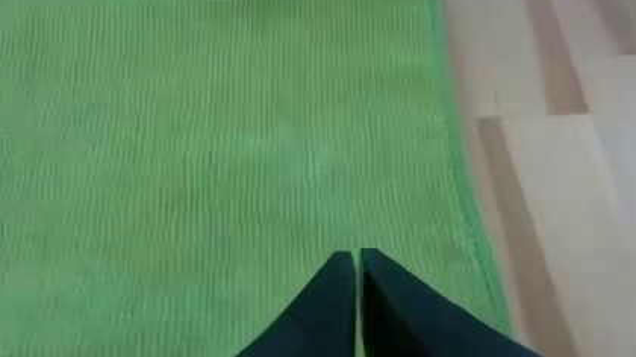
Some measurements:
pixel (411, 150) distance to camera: 17.5 cm
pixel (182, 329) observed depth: 14.4 cm
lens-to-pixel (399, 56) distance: 19.2 cm
